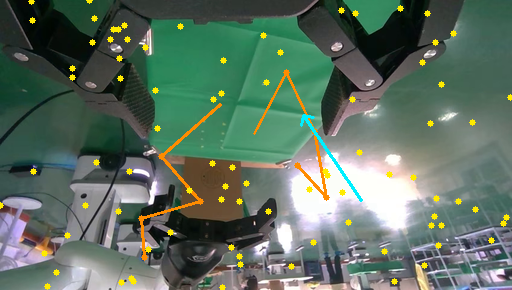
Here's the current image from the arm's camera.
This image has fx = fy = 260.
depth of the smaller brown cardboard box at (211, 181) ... 1.70 m
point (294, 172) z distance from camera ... 2.73 m
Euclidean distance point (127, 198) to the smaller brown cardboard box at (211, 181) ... 1.00 m
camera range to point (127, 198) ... 2.23 m
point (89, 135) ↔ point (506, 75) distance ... 2.87 m
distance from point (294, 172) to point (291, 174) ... 0.05 m
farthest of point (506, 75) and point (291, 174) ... point (291, 174)
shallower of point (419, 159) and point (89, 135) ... point (89, 135)
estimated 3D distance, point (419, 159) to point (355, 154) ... 0.68 m
